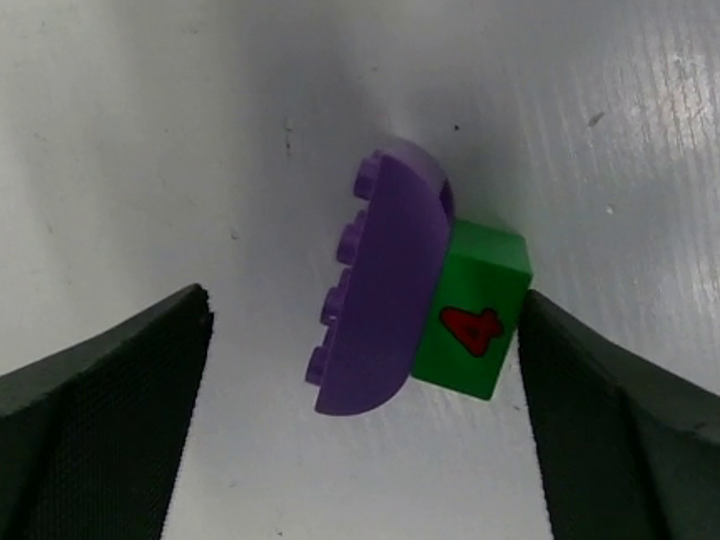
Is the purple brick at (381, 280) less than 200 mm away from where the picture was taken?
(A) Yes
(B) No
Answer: A
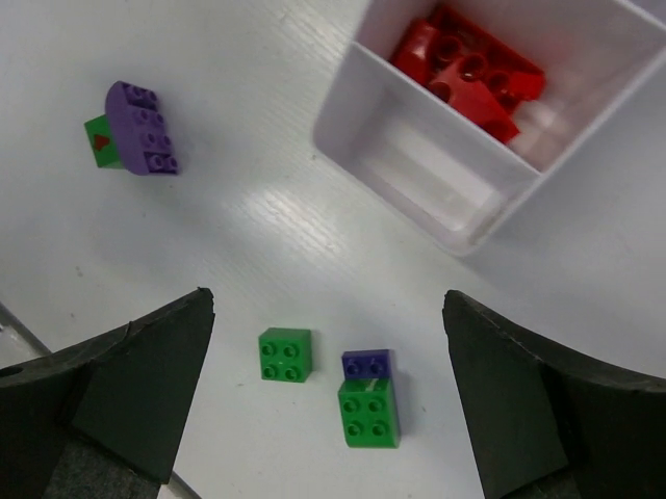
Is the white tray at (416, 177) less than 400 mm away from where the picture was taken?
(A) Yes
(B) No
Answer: A
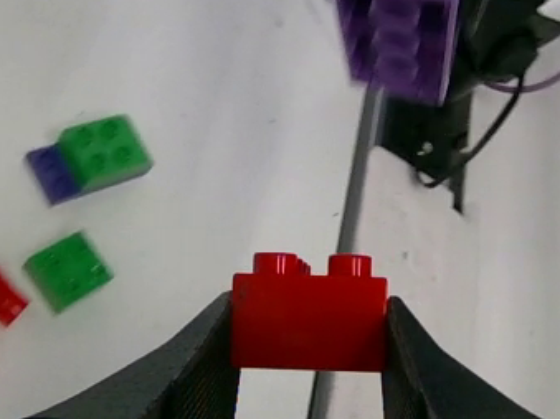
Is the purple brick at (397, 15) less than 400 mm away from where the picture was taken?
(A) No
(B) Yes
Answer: B
